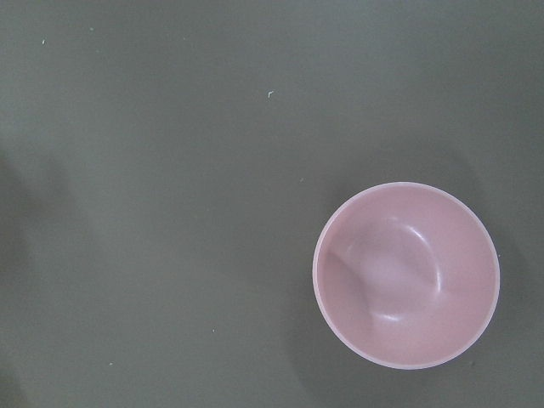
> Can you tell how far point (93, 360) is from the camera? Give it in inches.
Its depth is about 13.1 inches.
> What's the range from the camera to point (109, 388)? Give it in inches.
Roughly 13.0 inches.
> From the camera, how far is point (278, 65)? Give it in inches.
The depth is 14.3 inches.
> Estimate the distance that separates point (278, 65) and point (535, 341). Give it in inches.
Around 12.9 inches, point to point.
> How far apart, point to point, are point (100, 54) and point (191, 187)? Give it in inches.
approx 6.0 inches
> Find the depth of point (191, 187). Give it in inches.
The camera is 13.8 inches from point (191, 187).
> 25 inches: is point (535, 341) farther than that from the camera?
no
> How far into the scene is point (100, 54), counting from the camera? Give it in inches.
Maybe 14.4 inches.
